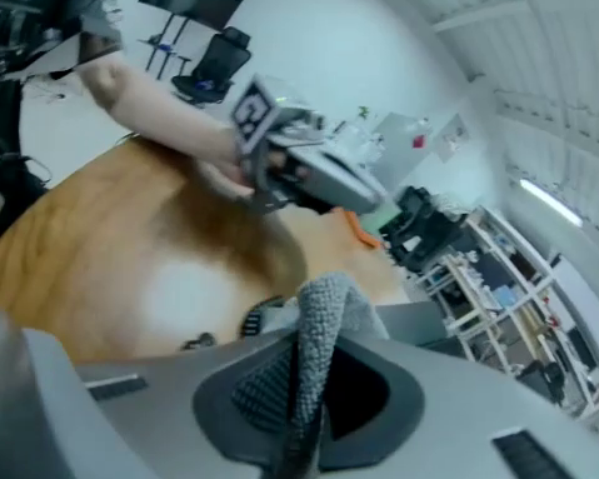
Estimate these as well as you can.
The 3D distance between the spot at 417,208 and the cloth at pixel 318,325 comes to 256.6 cm.
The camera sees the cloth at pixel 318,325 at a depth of 8.8 cm.
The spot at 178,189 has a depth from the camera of 18.5 cm.
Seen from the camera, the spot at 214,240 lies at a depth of 17.9 cm.
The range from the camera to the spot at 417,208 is 212.9 cm.
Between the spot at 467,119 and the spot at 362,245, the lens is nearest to the spot at 362,245.
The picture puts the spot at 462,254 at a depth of 222.8 cm.
